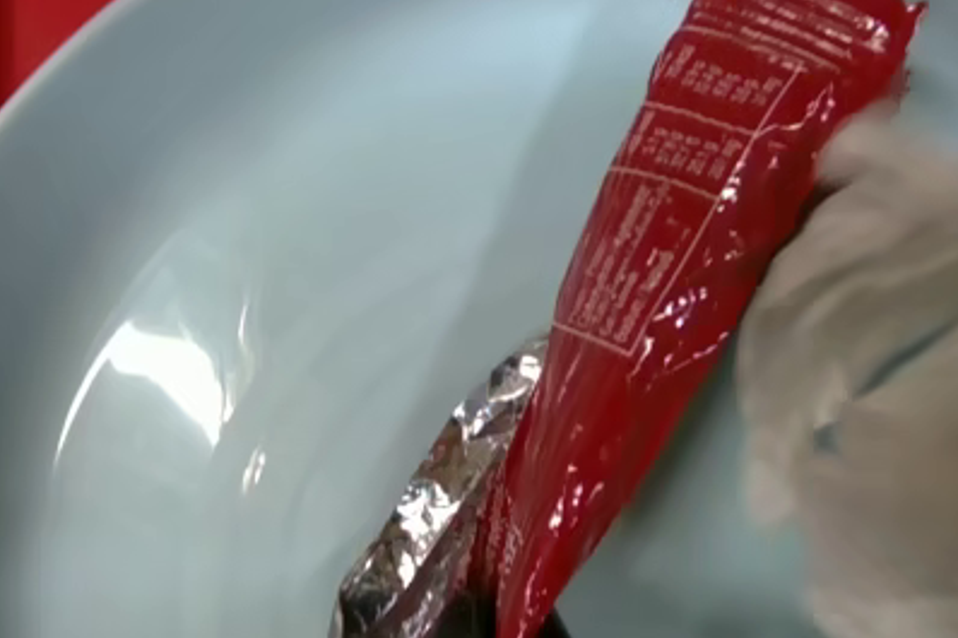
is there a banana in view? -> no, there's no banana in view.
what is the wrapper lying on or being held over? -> a shiny, pale bluish-white plate
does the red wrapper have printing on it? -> yes, there's pale printed text in boxes on the red wrapper.
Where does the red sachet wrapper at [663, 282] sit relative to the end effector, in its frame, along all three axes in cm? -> 1.7 cm right / 4.3 cm up / 0.5 cm forward.
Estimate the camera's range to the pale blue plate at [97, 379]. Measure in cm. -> 9.7 cm.
